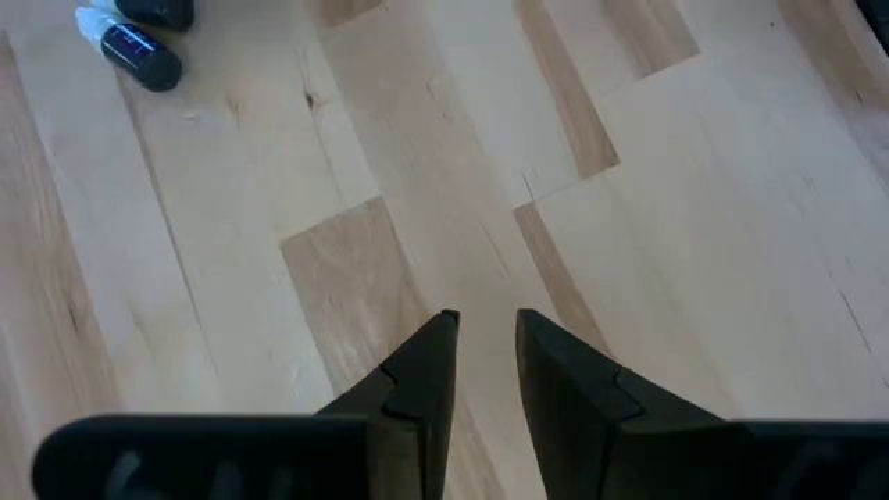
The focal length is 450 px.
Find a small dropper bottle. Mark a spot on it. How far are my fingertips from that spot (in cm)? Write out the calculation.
Where the fingertips would meet: pixel (489, 333), depth ≈ 11.0 cm
Small dropper bottle: pixel (121, 42), depth ≈ 17.8 cm
Forward = object depth - fingertip depth = 17.8 - 11.0 = 6.8 cm
Right of the fingertips ≈ -14.1 cm
Down from the fingertips ≈ -10.4 cm
Distance = √(forward² + right² + down²) = √(6.8² + (-14.1)² + (-10.4)²) = 18.8 cm
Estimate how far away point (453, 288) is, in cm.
17.0
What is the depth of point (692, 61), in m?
0.165
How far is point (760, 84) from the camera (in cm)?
16.2
